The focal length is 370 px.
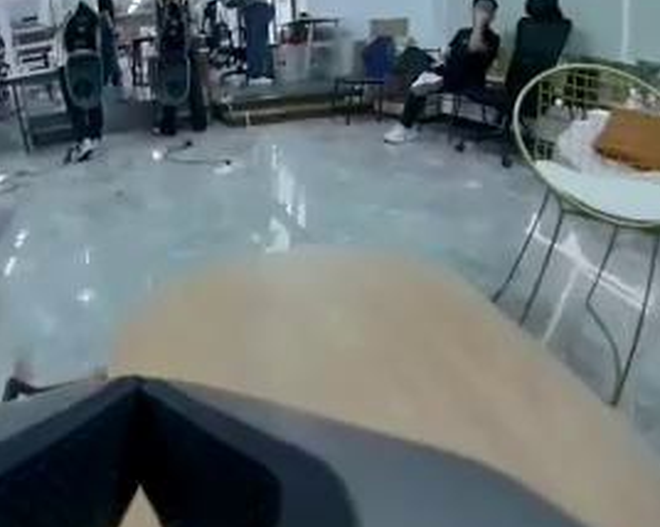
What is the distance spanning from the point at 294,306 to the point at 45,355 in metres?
0.813

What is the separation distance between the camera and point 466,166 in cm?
256.8

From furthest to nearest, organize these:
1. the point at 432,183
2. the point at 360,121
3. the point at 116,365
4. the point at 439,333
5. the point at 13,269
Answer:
the point at 360,121, the point at 432,183, the point at 13,269, the point at 439,333, the point at 116,365

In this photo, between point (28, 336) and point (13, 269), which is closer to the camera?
point (28, 336)

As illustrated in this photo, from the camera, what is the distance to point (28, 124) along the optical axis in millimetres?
2414

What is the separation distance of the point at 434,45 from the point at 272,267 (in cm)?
376.3

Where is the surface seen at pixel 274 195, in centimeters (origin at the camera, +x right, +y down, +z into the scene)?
(-27.1, -34.6, 193.7)

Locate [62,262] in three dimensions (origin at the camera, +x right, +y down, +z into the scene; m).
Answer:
(-1.015, 0.026, 1.203)

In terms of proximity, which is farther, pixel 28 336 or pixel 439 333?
pixel 28 336

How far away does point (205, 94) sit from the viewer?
10.051 ft

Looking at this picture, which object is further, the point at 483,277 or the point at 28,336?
the point at 483,277

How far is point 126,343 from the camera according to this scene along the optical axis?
0.396 metres

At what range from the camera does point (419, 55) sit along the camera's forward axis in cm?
293.3

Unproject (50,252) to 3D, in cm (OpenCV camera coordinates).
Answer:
(-111.9, -1.3, 123.9)

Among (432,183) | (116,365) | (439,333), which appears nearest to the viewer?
(116,365)

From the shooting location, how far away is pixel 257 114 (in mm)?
3337

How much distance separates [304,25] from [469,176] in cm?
286.3

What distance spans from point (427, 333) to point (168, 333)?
31.1cm

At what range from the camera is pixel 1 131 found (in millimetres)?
2396

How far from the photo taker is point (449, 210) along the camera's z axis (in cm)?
195.5

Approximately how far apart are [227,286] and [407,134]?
9.142ft

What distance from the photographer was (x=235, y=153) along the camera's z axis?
251.3cm

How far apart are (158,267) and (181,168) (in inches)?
45.21
